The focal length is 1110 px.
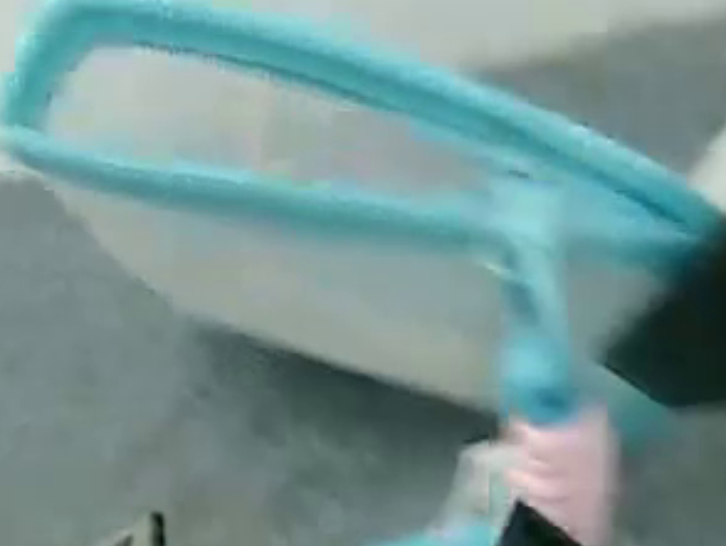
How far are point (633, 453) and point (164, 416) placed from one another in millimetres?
133

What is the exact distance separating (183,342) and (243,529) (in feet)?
0.26

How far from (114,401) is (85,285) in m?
0.06

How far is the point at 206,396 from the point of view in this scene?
1.079ft

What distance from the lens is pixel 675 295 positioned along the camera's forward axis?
0.15m

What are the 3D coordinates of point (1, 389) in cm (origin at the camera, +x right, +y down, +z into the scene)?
(-11.2, 3.6, 33.6)

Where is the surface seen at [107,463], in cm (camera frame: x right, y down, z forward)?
(-7.3, 5.4, 31.0)

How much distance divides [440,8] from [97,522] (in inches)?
10.74

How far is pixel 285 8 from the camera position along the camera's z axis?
45.6 centimetres

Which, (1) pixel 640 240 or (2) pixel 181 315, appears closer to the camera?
(1) pixel 640 240

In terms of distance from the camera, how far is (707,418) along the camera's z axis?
1.033ft

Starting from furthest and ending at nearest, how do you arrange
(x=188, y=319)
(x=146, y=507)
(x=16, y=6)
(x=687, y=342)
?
(x=16, y=6) → (x=188, y=319) → (x=146, y=507) → (x=687, y=342)

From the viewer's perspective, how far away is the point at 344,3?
46.1 centimetres

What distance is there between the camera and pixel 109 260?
1.266 feet

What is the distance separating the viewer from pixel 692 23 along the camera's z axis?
49.2 cm

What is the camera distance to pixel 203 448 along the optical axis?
313mm

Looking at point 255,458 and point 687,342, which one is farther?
point 255,458
